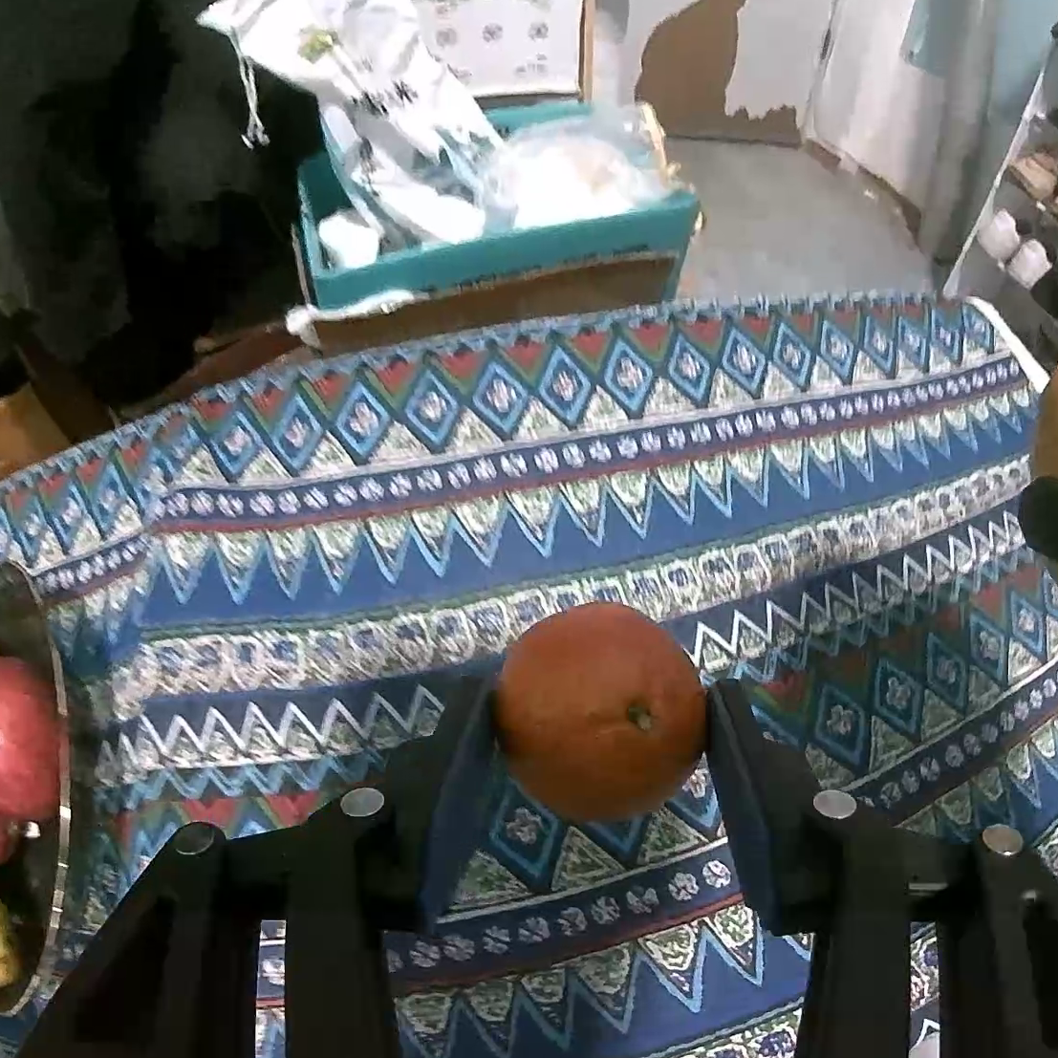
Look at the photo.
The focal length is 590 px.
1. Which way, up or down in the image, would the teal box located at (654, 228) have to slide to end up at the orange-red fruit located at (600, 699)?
down
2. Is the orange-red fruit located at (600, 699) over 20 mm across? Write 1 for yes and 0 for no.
1
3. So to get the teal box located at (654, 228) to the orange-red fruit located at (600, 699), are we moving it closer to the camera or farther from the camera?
closer
